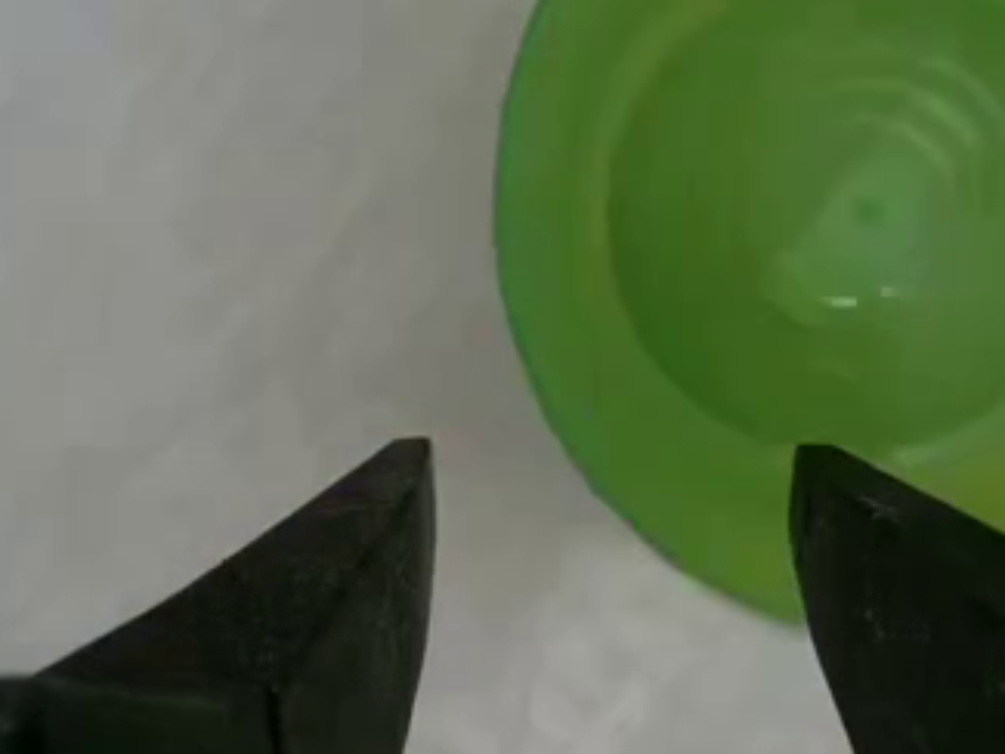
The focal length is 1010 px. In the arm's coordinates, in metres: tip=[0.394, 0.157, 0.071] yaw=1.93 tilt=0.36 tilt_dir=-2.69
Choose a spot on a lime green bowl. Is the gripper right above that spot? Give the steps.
Lime green bowl: at (975, 217)
Spot straight below the gripper: (594, 415)
Gap right in the image ≈ 0.063 m
Gap up in the image ≈ 0.034 m
Image right, in the arm's axes = (cos(yaw), sin(yaw)) = (cos(1.93), sin(1.93)) = (-0.352, 0.936)
Image up, in the arm's axes = (-sin(yaw), cos(yaw)) = (-0.936, -0.352)
Move = gap right × image right + gap up × image up = 0.063 × (-0.352, 0.936) + 0.034 × (-0.936, -0.352) = (-0.054, 0.047) m
Goal = tip + move = (0.394, 0.157) + (-0.054, 0.047) = (0.340, 0.204) m
Length of the move = √((-0.054)² + 0.047²) = 0.072 m
Lined up (within 0.02 m)? 0.072 ≥ 0.02, so no
